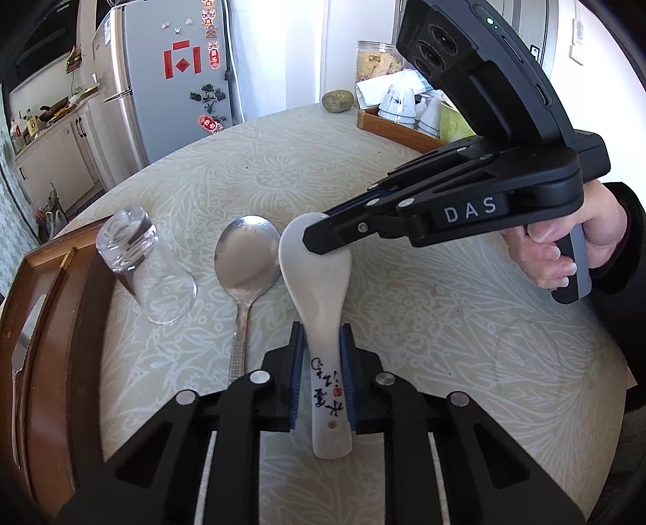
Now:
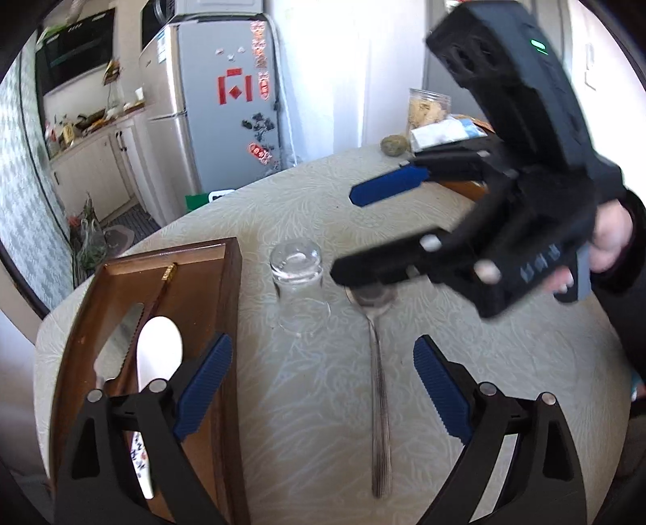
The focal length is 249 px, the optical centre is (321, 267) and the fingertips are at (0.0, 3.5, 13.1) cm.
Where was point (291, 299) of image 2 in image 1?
[163, 277]
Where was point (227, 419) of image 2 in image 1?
[72, 421]
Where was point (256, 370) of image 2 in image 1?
[115, 364]
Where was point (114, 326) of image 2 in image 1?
[25, 320]
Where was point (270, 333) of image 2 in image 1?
[133, 321]
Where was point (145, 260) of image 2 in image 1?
[51, 248]
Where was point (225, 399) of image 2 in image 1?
[70, 398]
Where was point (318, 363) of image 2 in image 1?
[171, 361]
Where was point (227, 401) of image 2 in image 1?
[73, 401]
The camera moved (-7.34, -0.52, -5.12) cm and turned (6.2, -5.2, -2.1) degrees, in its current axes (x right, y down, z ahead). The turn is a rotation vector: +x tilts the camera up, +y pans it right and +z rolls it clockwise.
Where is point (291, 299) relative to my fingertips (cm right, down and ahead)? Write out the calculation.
In image 1: (163, 277)
Lens distortion: too large to triangulate
Estimated depth ≈ 20.5 cm
Right of the camera = (x - centre x) * depth / focal length = (291 - 321) * 20.5 / 249 = -2.5 cm
Down from the camera = (y - centre y) * depth / focal length = (299 - 267) * 20.5 / 249 = 2.6 cm
Offset = (right, down, depth) - fingertips = (-2.5, 2.6, 20.5) - (0.0, 3.5, 13.1) = (-2.5, -0.9, 7.4) cm
Between the fingers? no
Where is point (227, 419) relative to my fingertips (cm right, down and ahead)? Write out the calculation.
In image 1: (72, 421)
Lens distortion: too large to triangulate
Estimated depth ≈ 11.7 cm
Right of the camera ≈ -5.5 cm
Down from the camera ≈ 8.8 cm
Offset = (right, down, depth) - fingertips = (-5.5, 8.8, 11.7) - (0.0, 3.5, 13.1) = (-5.5, 5.3, -1.4) cm
Between the fingers? no
